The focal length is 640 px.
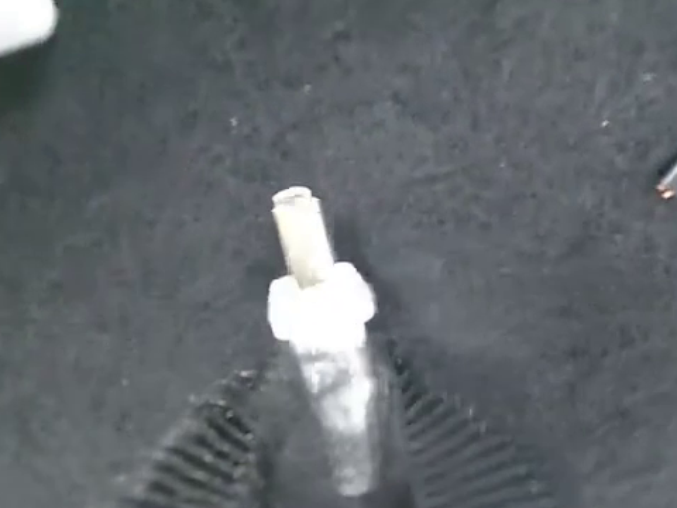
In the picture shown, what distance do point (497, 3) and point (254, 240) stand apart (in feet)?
0.185

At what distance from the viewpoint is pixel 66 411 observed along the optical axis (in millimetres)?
117

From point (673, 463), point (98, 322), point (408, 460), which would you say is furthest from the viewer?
point (673, 463)

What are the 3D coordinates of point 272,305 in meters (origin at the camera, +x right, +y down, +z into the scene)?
(-0.011, 0.009, 0.112)

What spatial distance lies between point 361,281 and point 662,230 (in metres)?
0.058

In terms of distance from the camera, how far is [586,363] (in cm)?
12.5

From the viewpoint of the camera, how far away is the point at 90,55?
102mm

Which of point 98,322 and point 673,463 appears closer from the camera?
point 98,322

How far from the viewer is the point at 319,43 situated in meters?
0.104

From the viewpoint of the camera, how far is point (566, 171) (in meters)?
0.114

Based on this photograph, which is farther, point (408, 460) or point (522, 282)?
point (522, 282)

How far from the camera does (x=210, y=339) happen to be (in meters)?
0.116

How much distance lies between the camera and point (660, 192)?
0.383ft

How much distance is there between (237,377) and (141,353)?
17 millimetres

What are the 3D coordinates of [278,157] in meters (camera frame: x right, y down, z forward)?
(-0.010, -0.016, 0.109)

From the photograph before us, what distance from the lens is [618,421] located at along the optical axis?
0.129 meters

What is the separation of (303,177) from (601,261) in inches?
2.30

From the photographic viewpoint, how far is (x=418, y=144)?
0.361 feet

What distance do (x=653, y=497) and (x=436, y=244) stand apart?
77 mm

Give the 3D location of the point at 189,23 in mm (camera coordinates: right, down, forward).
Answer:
(-23, -36, 102)

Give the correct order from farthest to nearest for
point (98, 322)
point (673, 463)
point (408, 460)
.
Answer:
1. point (673, 463)
2. point (98, 322)
3. point (408, 460)

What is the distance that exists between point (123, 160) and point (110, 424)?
0.048 meters

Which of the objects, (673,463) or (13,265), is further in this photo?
(673,463)
